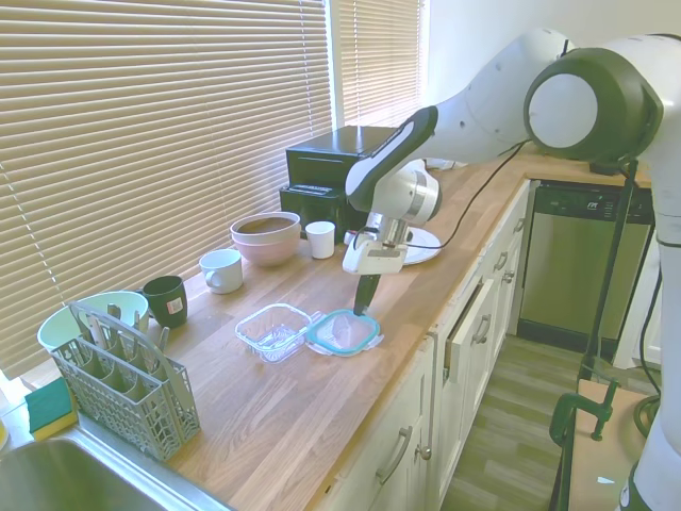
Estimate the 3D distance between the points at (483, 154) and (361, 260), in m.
0.326
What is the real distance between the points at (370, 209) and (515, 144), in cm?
27.5
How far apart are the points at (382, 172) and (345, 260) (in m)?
0.214
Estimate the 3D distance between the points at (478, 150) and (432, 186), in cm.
18.7
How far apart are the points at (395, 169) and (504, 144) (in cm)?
17.4
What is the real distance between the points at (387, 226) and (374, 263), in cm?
8.3
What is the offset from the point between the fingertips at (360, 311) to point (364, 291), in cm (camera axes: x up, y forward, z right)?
4.7, -2.5, 0.8
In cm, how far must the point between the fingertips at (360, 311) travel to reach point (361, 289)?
5.5
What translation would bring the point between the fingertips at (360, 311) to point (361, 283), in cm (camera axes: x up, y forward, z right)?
6.3, -2.3, 0.1
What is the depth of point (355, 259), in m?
0.815
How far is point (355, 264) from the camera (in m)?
0.815
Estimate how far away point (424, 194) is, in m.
0.749
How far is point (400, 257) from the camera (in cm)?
95.3
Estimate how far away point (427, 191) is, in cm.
75.2
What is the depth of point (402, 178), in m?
0.743
